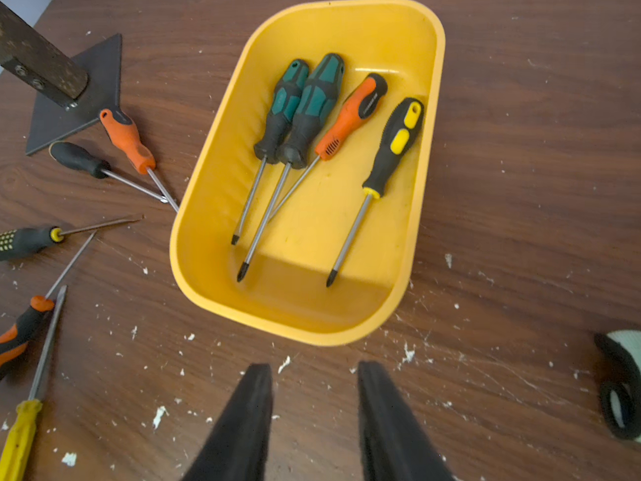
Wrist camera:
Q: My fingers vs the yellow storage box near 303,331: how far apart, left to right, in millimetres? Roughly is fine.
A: 4 millimeters left
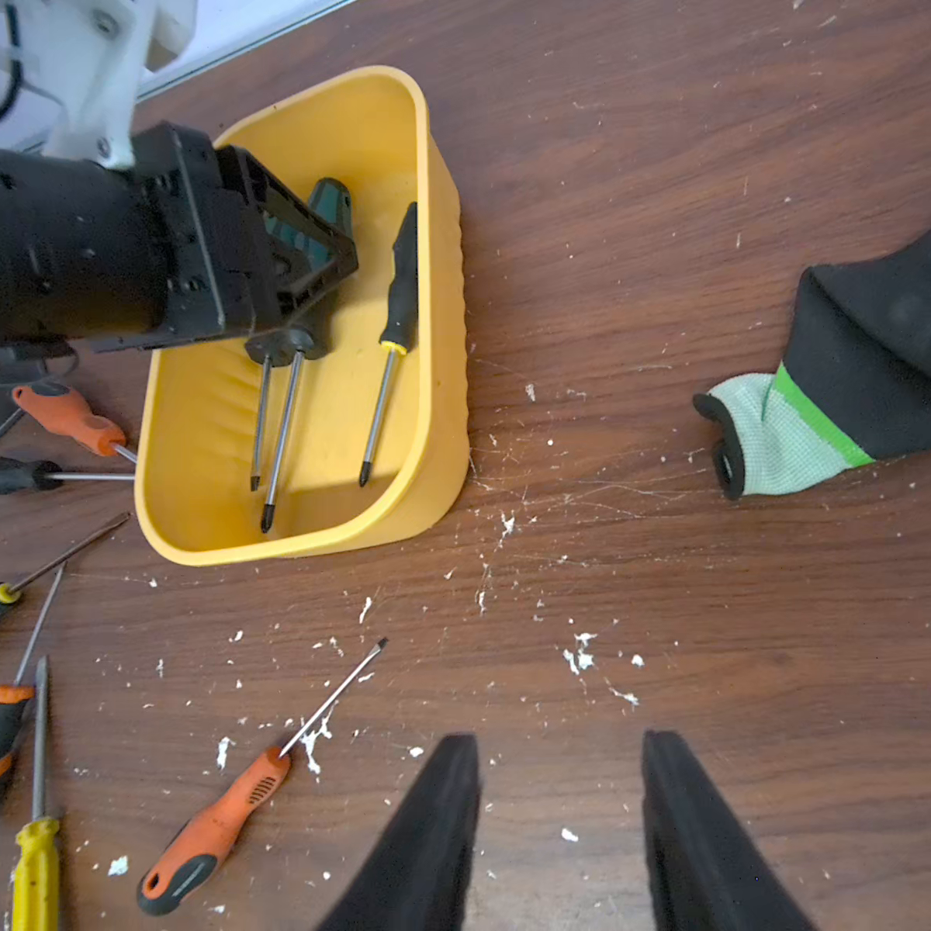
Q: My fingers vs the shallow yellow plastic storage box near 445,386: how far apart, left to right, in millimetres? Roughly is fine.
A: 50 millimeters left
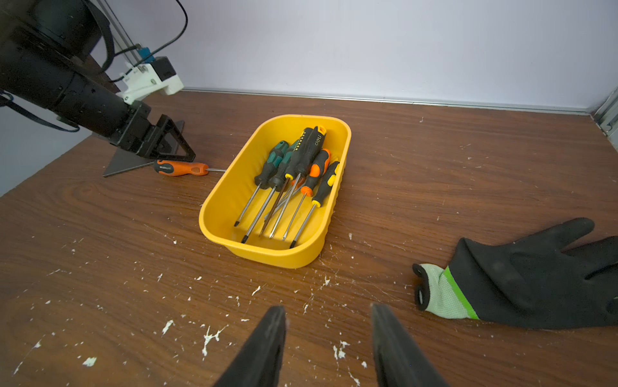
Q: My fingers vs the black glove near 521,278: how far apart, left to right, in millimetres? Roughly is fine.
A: 210 millimeters right
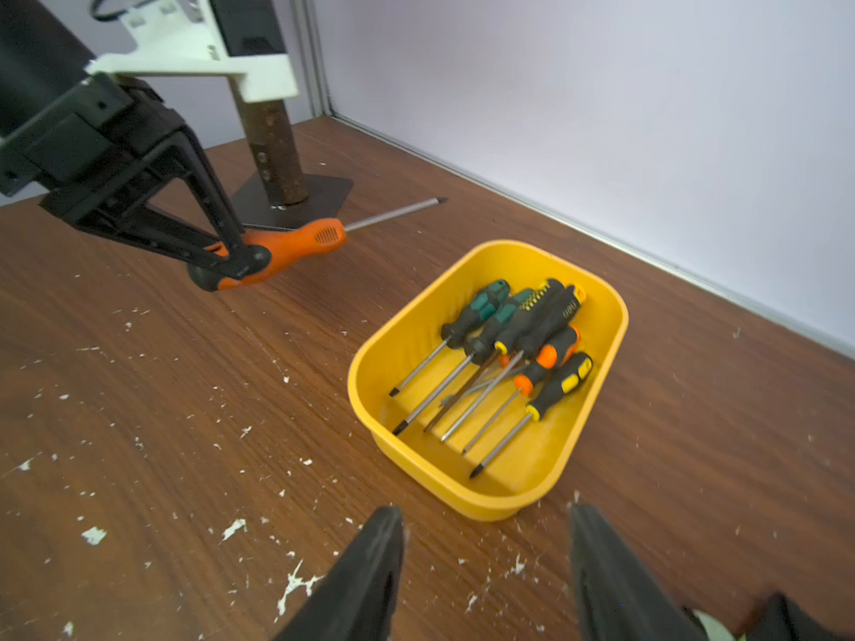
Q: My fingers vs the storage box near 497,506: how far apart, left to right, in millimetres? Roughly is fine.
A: 9 millimeters right
